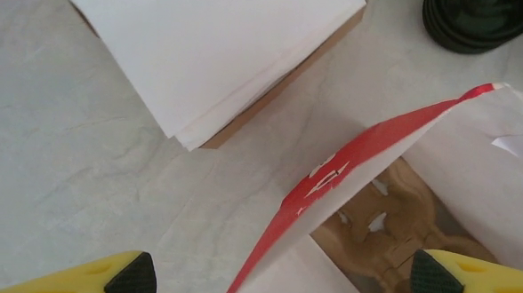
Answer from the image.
Q: If this photo were cut into a left photo and a right photo, which one, right or left, would the brown cup carrier seen at <396, 204> mostly fit into?
A: right
Q: Which side of the frame should the arm head for if it wants to avoid the brown cup carrier seen at <396, 204>: left or right?
A: left
